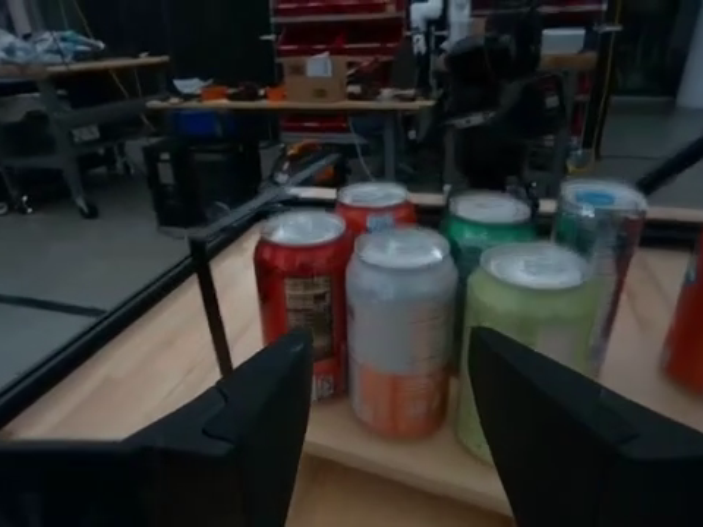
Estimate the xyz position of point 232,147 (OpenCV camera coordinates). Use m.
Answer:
(-0.760, -0.741, 3.027)

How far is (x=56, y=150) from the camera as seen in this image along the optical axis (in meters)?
3.482

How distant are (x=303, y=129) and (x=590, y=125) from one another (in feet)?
6.977

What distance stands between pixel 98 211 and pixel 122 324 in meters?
3.389

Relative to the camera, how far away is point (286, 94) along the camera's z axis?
2.748 m

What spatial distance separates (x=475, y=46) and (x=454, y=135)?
93 mm

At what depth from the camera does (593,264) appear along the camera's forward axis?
0.983 ft

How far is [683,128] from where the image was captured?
3.989 m

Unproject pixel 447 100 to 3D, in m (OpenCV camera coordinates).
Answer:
(0.109, -0.185, 0.539)

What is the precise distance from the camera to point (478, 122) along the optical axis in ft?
1.672

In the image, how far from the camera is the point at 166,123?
3224 mm

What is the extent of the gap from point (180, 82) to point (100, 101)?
0.925 meters

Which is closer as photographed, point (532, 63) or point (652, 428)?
point (652, 428)

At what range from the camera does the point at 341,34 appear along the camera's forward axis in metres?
3.268

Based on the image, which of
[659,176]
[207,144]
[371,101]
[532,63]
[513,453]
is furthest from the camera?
[207,144]

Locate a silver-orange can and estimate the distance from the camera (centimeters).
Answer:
[400,330], 25.8 centimeters

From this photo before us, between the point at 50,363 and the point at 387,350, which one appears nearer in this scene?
the point at 387,350

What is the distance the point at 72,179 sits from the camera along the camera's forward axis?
11.120 feet
